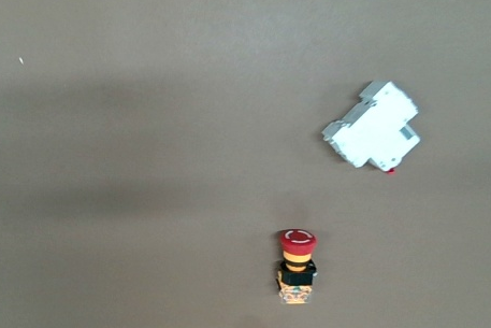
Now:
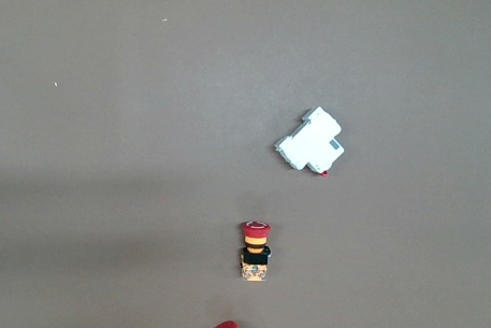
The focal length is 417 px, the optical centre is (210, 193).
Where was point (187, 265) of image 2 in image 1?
[210, 283]
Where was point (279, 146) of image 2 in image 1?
[332, 137]
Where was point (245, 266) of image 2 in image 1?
[284, 287]
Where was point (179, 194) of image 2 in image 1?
[198, 199]
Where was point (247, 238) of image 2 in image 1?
[286, 253]
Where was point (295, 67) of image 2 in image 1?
[354, 22]
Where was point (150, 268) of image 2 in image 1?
[165, 289]
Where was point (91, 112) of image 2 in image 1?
[74, 97]
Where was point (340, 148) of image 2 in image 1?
[413, 138]
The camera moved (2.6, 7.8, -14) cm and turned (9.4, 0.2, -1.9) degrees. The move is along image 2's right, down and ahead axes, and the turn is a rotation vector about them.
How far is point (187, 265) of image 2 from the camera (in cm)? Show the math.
Match in image 1: (210, 283)
Lens distortion: small
With the camera's turn undone = (210, 283) rotated by (-9.4, -0.2, 1.9) degrees = (204, 358)
Parallax in y = 358 - 265 = 93 px
Pixels from centre = 358 - 193 = 165 px
Depth = (focal length × move down - pixels from centre × move ahead) / parallax = (417 × 7.8 - 165 × (-14)) / 93 = (3252.6 - (-2310)) / 93 = 5562.6 / 93 = 59.8 cm
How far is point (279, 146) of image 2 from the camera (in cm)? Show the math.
Match in image 1: (332, 137)
Lens distortion: small
With the camera's turn undone = (332, 137) rotated by (-9.4, -0.2, 1.9) degrees = (330, 210)
Parallax in y = 210 - 146 = 64 px
Pixels from centre = 210 - 193 = 17 px
Depth = (focal length × move down - pixels from centre × move ahead) / parallax = (417 × 7.8 - 17 × (-14)) / 64 = (3252.6 - (-238)) / 64 = 3490.6 / 64 = 54.5 cm
